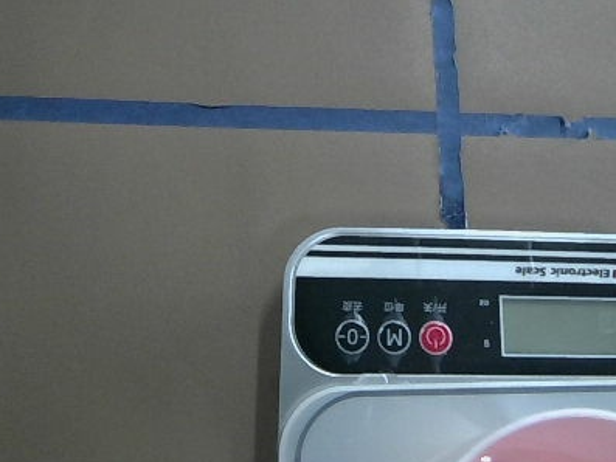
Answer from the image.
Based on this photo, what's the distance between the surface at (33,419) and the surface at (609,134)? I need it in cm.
24.7 cm
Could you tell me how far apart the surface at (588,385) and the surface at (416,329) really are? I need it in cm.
6.1 cm
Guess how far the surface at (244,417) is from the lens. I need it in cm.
26.4 cm
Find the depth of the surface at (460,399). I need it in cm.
23.5 cm
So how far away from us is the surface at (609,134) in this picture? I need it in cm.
29.3 cm
